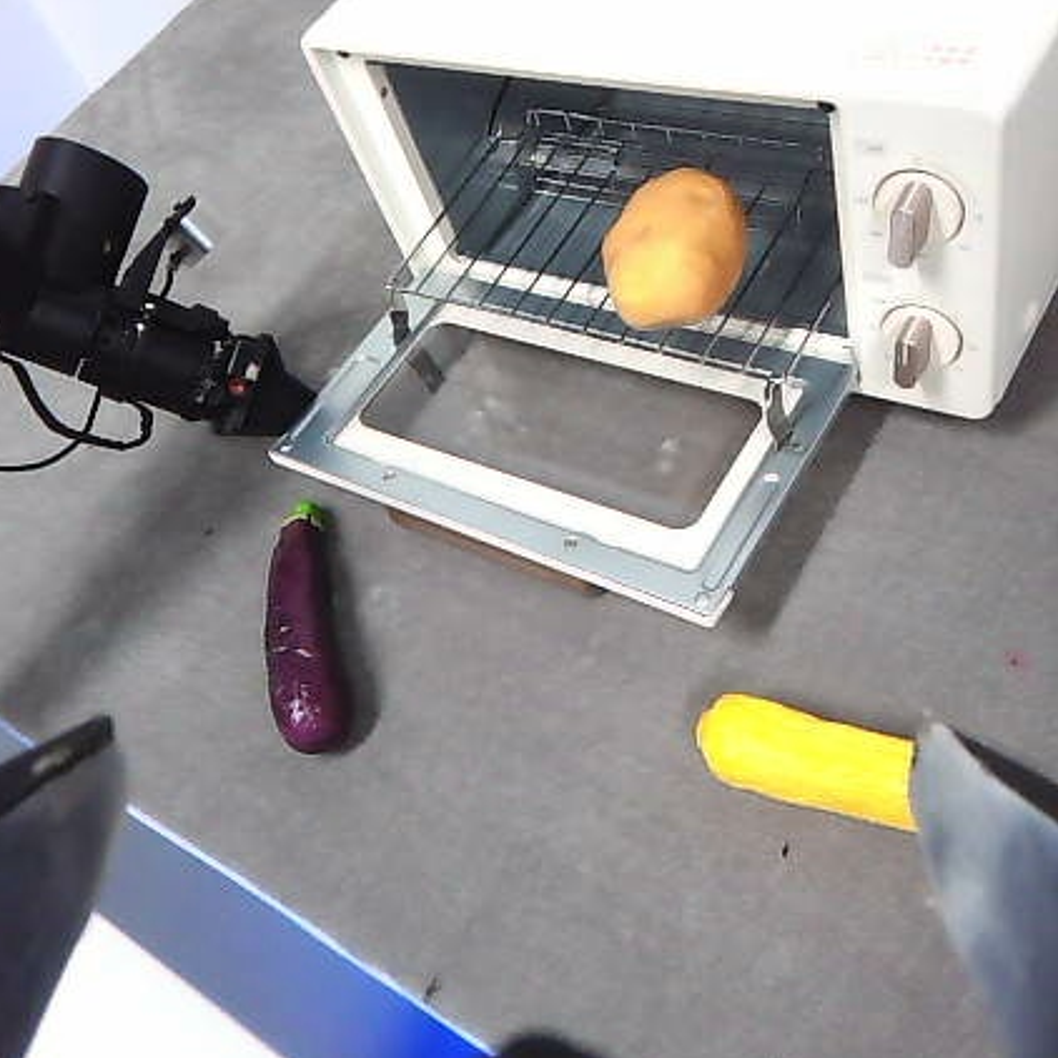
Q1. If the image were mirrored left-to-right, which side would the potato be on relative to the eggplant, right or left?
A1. left

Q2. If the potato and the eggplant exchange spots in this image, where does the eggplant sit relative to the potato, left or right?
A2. right

